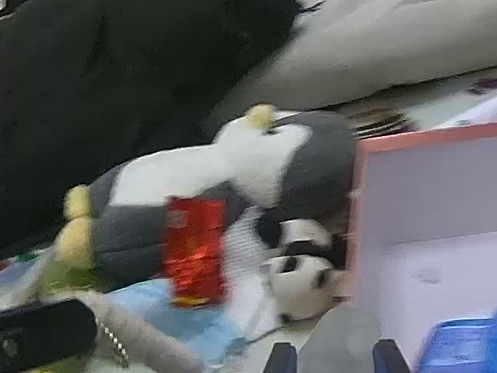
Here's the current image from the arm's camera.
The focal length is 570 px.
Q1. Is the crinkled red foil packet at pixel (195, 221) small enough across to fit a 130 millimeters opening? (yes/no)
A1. Yes

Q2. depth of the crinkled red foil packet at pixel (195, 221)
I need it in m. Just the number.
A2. 0.521

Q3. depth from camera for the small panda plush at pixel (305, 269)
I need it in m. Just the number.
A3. 0.477

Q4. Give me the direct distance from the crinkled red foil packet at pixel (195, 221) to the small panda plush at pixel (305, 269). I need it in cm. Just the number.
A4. 12.1

